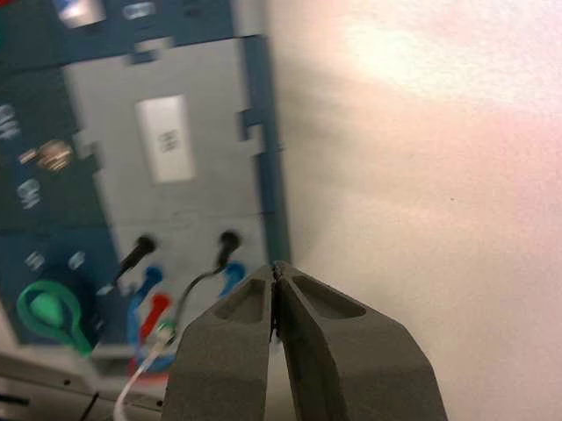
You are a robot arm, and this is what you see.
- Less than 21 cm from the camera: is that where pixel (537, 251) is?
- Nope
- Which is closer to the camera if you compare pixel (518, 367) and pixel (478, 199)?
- Pixel (478, 199).
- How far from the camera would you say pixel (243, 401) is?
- Depth: 6.9 cm.
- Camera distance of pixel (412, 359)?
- Its depth is about 7.5 cm.
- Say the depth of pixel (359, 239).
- About 32.6 cm from the camera.
